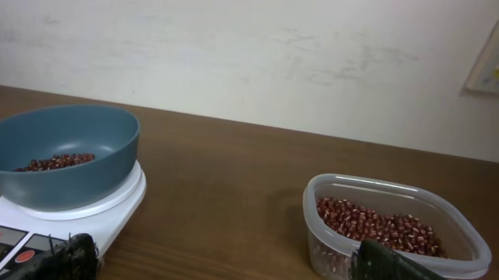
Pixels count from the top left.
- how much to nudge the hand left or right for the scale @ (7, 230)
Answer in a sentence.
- The lateral move that lines the hand up with the scale @ (7, 230) is 9.0 in to the left.
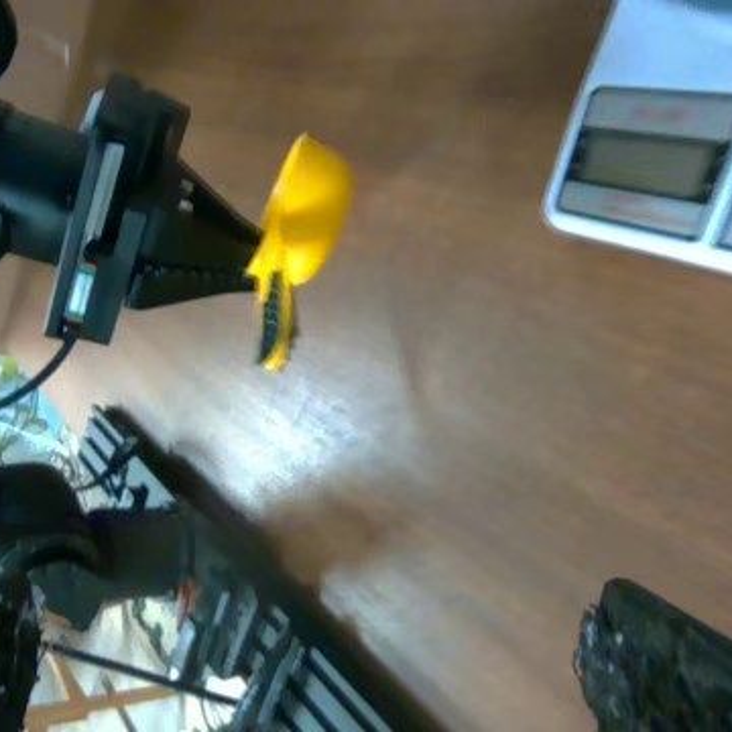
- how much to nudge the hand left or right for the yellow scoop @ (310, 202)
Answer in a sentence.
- The lateral move that lines the hand up with the yellow scoop @ (310, 202) is 0.2 in to the left.
